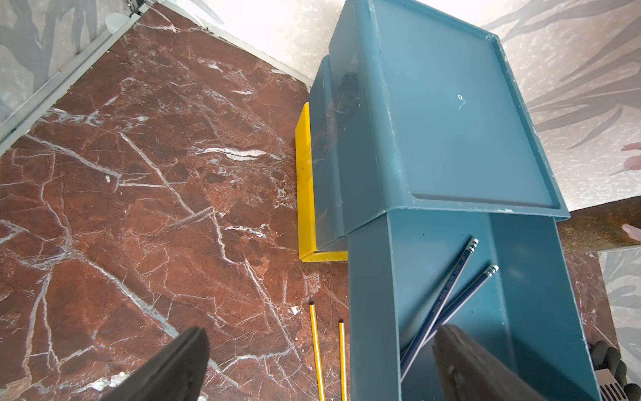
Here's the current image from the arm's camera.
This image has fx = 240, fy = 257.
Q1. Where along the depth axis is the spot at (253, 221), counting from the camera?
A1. 338 mm.

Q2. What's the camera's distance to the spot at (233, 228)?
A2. 325 mm.

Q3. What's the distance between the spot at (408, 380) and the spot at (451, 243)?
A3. 127 mm.

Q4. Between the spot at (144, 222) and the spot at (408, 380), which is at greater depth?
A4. The spot at (144, 222).

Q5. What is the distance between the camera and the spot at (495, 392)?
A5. 62 mm.

